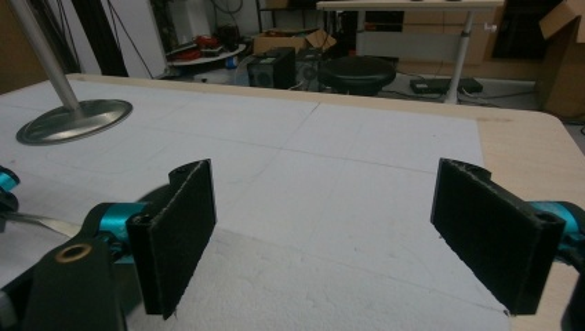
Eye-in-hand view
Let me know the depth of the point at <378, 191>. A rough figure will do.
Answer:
0.26 meters
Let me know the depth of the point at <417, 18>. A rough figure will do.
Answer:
2.11 meters
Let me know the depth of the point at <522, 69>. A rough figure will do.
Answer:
2.06 meters
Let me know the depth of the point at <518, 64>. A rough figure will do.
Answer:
2.05 meters
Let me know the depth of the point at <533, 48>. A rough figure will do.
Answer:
2.00 meters
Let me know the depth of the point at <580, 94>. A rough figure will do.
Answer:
1.53 meters
